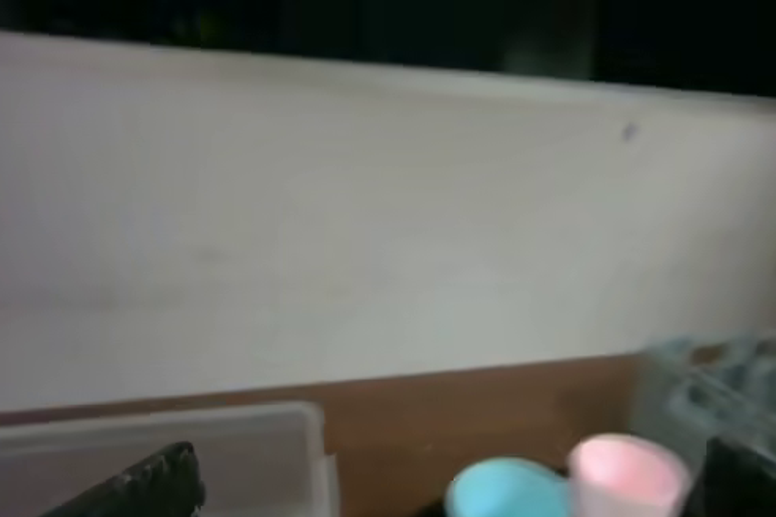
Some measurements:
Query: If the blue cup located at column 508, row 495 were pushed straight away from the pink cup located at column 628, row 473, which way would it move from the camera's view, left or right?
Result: left
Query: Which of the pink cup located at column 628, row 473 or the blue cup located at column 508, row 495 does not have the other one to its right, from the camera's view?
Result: the pink cup
